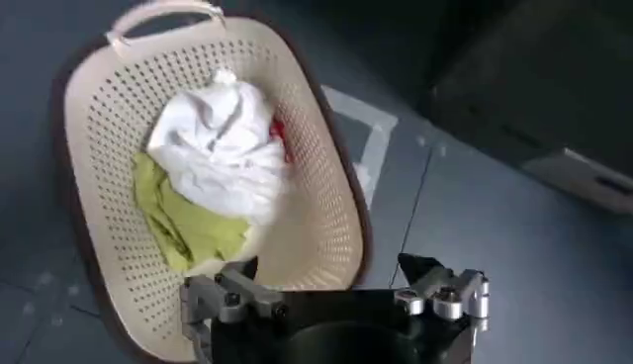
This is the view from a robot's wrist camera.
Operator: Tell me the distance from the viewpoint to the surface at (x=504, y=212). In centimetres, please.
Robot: 64 cm
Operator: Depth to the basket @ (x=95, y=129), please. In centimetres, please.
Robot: 42 cm
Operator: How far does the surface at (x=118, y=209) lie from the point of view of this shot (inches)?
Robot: 16 in
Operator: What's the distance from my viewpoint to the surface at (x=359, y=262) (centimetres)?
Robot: 37 cm
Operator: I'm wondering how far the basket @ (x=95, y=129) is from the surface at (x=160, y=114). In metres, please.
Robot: 0.13 m
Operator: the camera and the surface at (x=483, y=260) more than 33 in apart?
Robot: No
